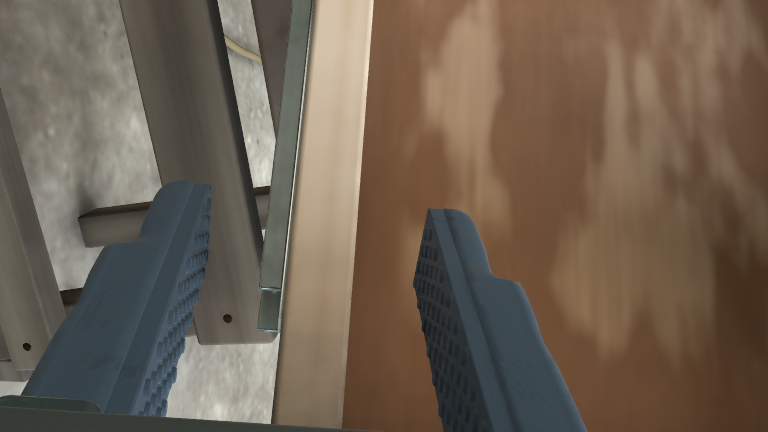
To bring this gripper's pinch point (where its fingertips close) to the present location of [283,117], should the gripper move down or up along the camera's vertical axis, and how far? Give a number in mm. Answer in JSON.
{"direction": "up", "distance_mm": 34}

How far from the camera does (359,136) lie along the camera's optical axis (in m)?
0.140

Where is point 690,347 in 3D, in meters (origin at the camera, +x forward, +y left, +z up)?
(0.335, -0.141, -0.061)

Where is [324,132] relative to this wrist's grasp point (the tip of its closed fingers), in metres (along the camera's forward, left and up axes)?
(-0.024, -0.004, 0.020)

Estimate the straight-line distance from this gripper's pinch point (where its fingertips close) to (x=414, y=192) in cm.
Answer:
17.9

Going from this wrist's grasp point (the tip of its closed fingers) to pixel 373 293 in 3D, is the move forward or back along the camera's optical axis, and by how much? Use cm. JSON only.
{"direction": "forward", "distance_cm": 15.8}

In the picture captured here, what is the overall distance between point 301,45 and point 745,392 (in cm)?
25.5

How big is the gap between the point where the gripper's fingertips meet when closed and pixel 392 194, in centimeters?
17.6

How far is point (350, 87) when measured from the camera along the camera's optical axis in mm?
143

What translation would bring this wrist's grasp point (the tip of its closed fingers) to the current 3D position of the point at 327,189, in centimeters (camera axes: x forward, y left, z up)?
(-2.8, -0.5, 0.9)

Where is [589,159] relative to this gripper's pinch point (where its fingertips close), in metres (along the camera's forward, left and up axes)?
(0.195, -0.116, 0.032)

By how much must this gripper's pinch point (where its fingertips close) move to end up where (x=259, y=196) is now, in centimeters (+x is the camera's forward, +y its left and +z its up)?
(50.7, 10.0, 2.2)

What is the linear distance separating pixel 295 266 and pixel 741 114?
32.8cm

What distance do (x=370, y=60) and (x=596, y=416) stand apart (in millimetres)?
196

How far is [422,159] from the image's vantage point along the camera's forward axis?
0.345m

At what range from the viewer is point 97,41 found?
31.48 inches

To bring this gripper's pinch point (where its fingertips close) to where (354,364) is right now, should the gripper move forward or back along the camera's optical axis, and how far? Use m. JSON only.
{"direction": "forward", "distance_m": 0.147}

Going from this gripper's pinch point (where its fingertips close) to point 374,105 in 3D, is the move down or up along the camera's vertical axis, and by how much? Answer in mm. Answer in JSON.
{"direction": "up", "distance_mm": 57}

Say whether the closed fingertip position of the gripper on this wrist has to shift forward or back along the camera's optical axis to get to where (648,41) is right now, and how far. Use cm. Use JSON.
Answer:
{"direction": "forward", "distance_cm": 22.2}

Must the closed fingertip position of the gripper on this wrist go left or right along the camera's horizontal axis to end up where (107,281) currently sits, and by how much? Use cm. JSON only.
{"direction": "left", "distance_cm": 2.9}
